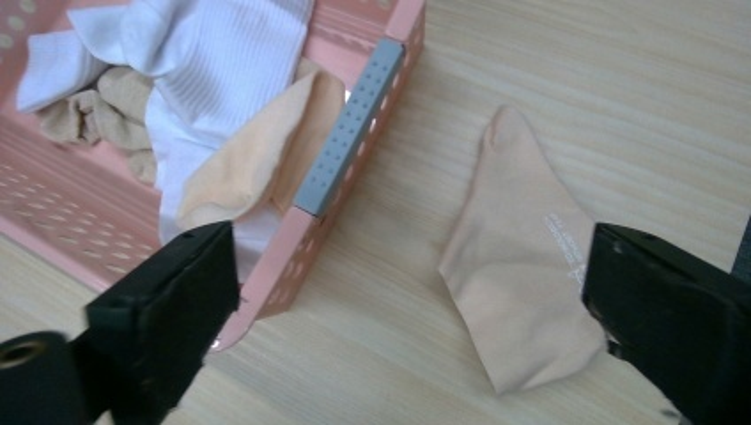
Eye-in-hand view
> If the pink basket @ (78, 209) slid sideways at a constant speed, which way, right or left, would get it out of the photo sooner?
Left
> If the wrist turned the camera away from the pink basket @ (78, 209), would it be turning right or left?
Right
